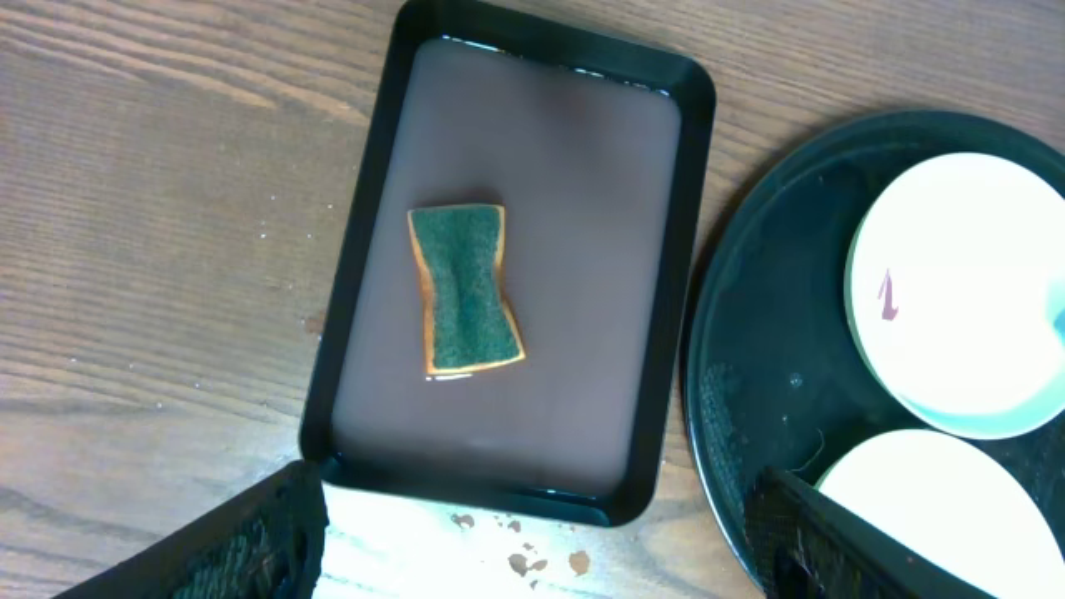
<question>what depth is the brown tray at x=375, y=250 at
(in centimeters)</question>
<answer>31.5 centimeters</answer>
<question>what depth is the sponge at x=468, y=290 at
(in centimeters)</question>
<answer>29.8 centimeters</answer>
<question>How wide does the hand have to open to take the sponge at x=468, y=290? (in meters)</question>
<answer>0.047 meters</answer>
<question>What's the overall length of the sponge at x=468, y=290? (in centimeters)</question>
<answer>9.3 centimeters</answer>
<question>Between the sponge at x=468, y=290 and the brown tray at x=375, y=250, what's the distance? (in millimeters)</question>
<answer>63 millimeters</answer>
